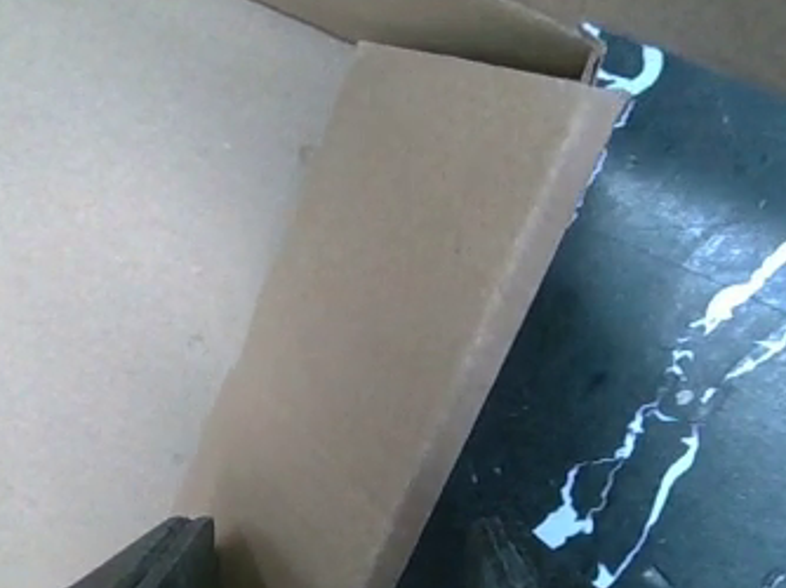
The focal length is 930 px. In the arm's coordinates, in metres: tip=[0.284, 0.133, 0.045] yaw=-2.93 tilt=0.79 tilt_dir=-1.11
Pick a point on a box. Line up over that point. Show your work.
Box: pixel (304, 299)
Going straight down, the gripper lands at: (337, 529)
Error right in the picture ≈ -0.009 m
Error up in the picture ≈ 0.037 m
Picture right, in the arm's axes = (cos(yaw), sin(yaw)) = (cos(-2.93), sin(-2.93)) = (-0.978, -0.210)
Picture up, in the arm's axes = (-sin(yaw), cos(yaw)) = (0.210, -0.978)
Move = error right × picture right + error up × picture up = -0.009 × (-0.978, -0.210) + 0.037 × (0.210, -0.978) = (0.017, -0.034) m
New position = tip + move = (0.284, 0.133) + (0.017, -0.034) = (0.301, 0.099) m
Length of the move = √(0.017² + (-0.034)²) = 0.038 m
Already lined up (within 0.02 m)? 0.038 ≥ 0.02, so no
